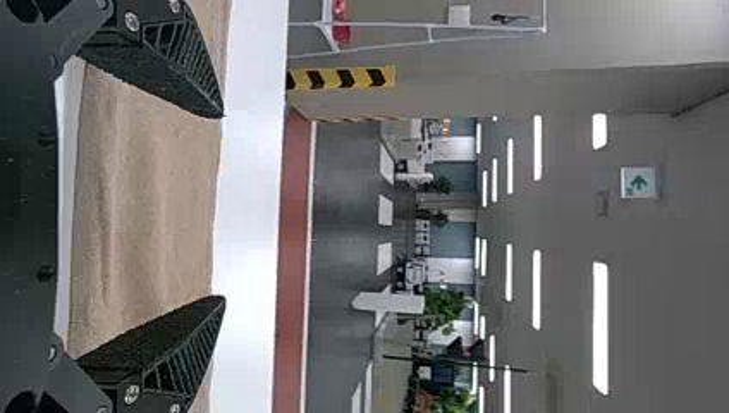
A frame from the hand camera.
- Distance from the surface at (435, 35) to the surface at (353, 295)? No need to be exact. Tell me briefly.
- About 12 ft, straight-line.
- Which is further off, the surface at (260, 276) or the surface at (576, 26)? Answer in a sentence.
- The surface at (576, 26) sits farther back.
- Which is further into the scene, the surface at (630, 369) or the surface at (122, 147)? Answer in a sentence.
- I'd go with the surface at (630, 369).
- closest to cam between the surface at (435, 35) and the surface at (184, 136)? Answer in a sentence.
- That's the surface at (184, 136).
